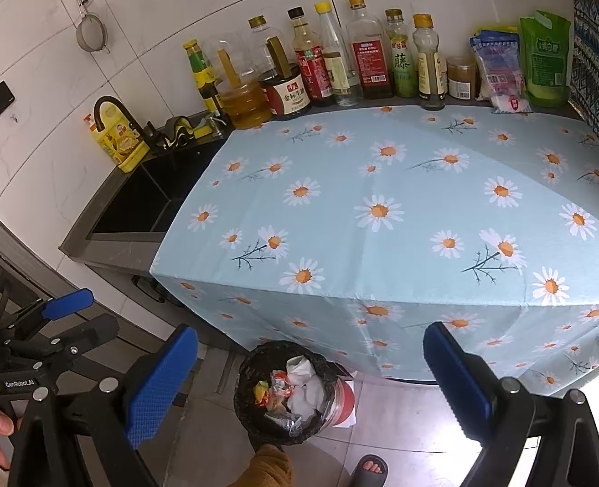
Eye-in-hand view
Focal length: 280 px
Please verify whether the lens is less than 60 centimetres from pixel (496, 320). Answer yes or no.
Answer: Yes
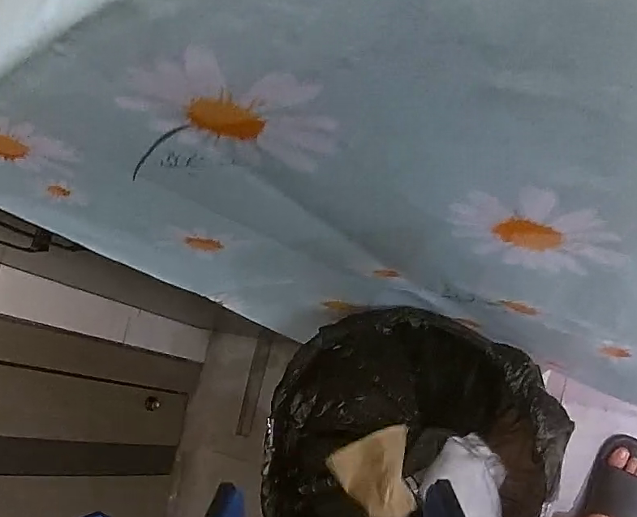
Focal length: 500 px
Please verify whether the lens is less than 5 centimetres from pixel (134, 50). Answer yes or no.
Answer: No
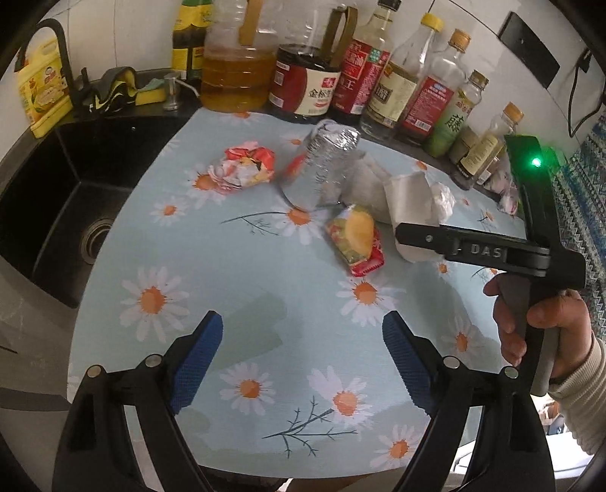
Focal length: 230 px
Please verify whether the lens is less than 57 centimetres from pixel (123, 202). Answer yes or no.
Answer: Yes
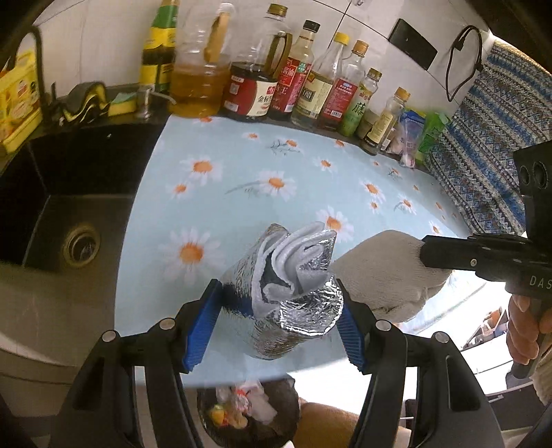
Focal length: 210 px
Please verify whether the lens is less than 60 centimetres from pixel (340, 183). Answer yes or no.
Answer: Yes
